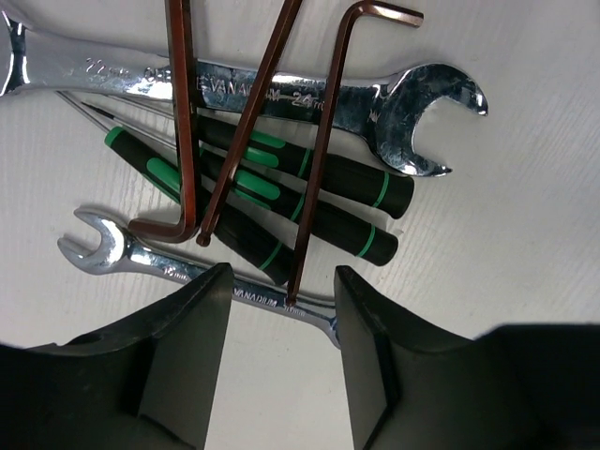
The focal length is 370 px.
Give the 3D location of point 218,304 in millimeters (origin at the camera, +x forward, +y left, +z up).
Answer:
(127, 27, -25)

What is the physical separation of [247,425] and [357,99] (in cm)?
19.9

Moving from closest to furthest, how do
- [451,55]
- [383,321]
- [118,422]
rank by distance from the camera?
[118,422], [383,321], [451,55]

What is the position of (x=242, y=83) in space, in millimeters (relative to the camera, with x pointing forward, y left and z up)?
(143, 21, 57)

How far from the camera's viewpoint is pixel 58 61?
13.9 centimetres

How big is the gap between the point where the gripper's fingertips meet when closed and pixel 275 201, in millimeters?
31

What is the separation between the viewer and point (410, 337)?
0.076 meters

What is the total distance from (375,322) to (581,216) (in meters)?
0.152

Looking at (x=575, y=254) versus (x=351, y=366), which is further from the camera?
(x=575, y=254)

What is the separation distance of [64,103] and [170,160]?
0.154 ft

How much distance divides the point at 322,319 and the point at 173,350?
12.1 cm

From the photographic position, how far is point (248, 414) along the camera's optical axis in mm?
224

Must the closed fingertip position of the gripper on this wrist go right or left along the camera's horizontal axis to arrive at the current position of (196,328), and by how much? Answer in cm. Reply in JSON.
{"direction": "left", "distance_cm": 2.2}

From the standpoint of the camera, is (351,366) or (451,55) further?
(451,55)

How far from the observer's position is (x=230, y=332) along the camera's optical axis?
0.648ft

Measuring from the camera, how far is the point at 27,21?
13.4cm

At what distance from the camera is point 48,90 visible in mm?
145

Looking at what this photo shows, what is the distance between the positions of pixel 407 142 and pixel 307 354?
4.93 inches

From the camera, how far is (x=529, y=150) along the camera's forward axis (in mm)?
161

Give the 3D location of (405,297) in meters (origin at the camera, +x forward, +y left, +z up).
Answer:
(0.191, -0.057, -0.035)

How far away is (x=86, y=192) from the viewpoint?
0.163 m

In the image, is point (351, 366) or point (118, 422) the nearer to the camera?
point (118, 422)

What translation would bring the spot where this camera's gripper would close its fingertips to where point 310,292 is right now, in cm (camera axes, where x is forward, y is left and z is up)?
(3.9, -1.3, -1.5)

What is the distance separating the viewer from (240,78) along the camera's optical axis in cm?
14.2

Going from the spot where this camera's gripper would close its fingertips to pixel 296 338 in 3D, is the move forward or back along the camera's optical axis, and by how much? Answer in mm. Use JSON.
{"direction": "forward", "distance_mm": 51}

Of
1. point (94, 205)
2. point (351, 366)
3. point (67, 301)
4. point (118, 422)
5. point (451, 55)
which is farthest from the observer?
point (67, 301)

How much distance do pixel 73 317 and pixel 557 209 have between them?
24.9cm
